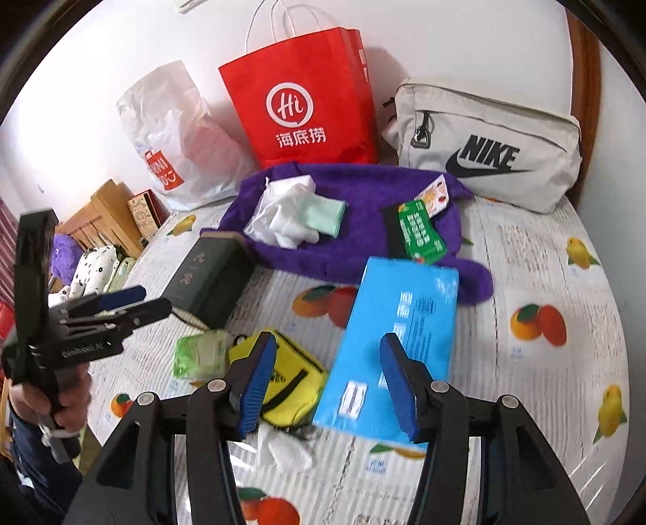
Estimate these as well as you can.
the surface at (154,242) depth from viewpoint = 0.472 m
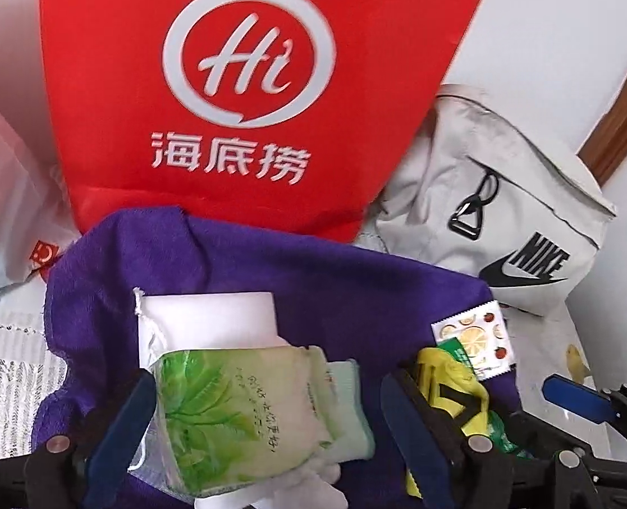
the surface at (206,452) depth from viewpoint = 0.106 m
